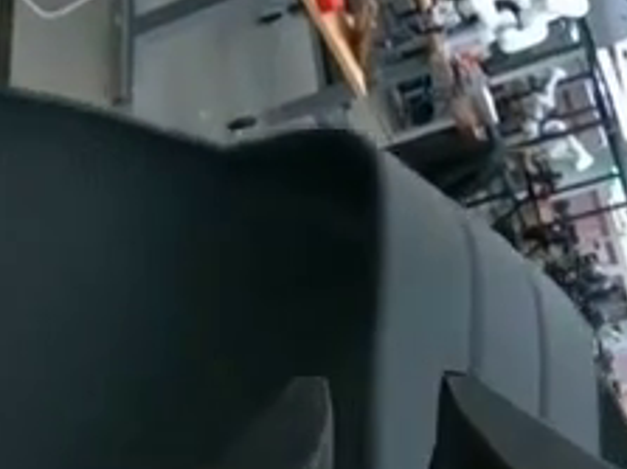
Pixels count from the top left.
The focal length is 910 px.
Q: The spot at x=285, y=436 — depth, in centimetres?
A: I'd estimate 8.6 centimetres.
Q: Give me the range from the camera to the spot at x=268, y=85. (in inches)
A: Maybe 182.4 inches.
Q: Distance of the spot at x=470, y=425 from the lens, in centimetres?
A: Depth: 9.0 centimetres.
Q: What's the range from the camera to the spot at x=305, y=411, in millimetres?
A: 92 millimetres from the camera.
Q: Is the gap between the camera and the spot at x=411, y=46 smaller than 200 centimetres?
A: No
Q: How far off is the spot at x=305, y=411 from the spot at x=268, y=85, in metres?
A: My estimate is 4.613 metres.
